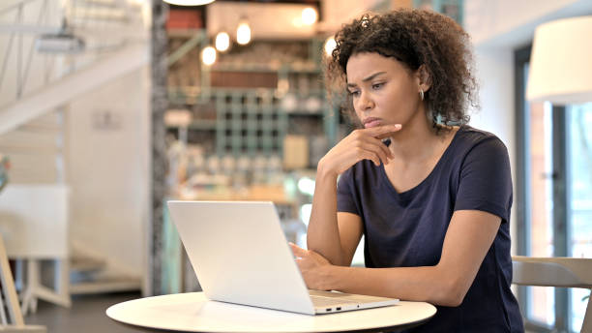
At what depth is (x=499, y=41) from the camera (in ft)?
17.1

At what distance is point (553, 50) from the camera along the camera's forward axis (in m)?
3.14

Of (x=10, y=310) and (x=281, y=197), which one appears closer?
(x=10, y=310)

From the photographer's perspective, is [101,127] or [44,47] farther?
[101,127]

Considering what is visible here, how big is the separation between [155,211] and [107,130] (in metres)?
2.88

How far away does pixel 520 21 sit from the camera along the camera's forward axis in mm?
4656

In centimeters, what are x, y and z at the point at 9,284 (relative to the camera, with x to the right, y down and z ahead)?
(-93, 38, 236)

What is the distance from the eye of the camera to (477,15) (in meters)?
5.25

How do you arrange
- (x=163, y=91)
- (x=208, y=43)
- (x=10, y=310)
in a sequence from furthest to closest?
1. (x=208, y=43)
2. (x=163, y=91)
3. (x=10, y=310)

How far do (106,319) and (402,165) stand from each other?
4.57 meters

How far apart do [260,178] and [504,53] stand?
530 cm

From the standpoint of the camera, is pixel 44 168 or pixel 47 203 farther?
pixel 44 168

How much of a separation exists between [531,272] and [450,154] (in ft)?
1.35

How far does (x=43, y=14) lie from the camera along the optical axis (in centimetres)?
743

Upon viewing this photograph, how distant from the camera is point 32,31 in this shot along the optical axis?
6.45 m

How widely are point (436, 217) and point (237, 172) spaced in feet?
28.4

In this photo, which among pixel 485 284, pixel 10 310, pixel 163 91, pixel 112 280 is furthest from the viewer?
pixel 112 280

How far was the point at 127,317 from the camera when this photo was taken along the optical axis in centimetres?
134

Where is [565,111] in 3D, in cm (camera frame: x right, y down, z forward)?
(185, -38, 500)

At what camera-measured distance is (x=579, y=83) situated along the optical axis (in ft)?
9.91

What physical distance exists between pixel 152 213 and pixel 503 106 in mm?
2991

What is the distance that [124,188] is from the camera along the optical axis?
28.5 feet

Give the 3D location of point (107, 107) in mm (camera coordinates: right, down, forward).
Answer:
(-2247, -699, 8680)
